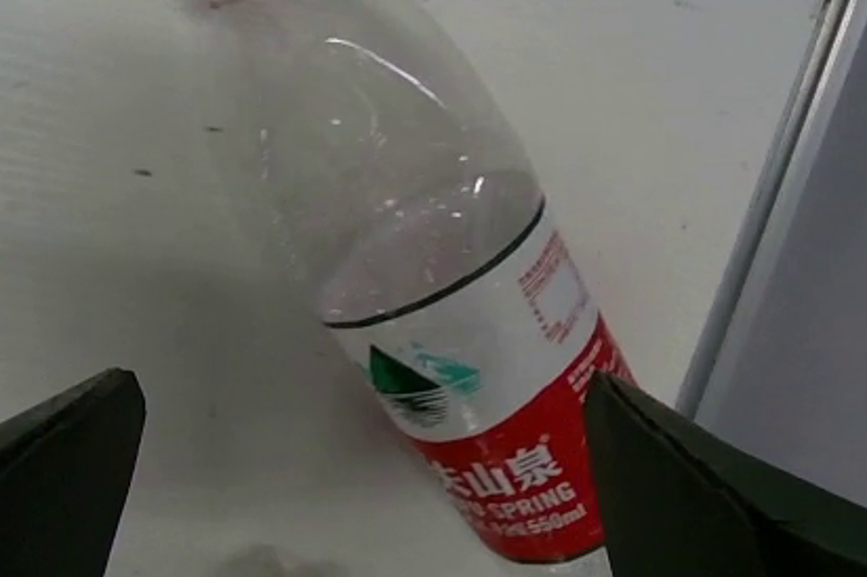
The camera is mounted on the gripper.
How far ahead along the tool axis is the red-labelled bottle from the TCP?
5.2 centimetres
